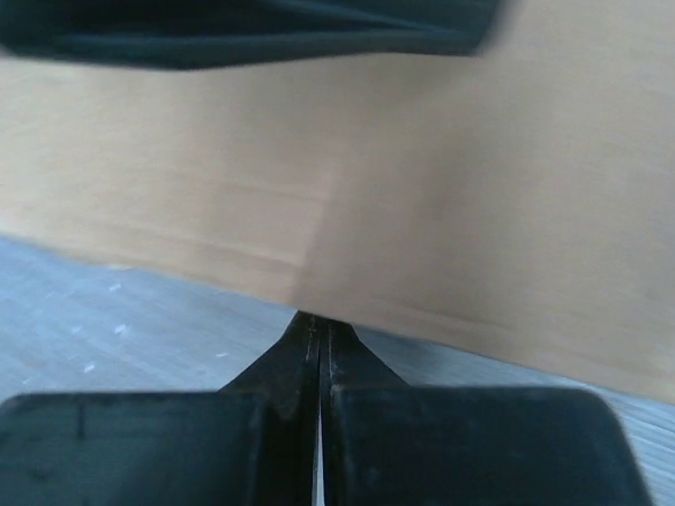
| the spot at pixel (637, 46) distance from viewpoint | 10.6 cm |
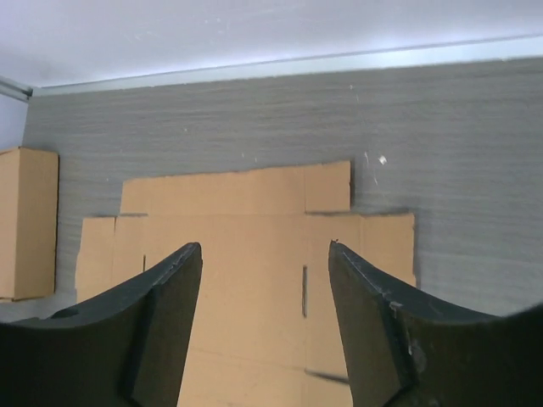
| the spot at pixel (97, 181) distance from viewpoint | 56.3 cm |
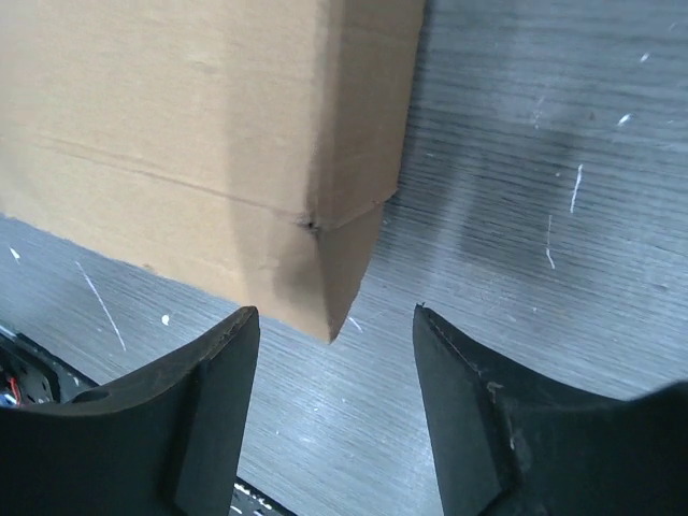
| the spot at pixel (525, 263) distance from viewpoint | 16.1 cm |
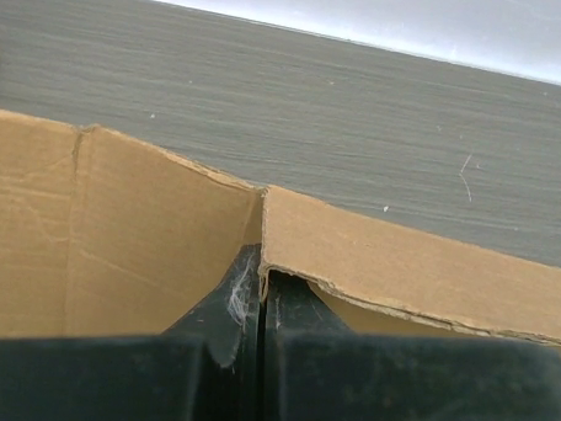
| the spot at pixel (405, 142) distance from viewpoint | 43.1 cm |
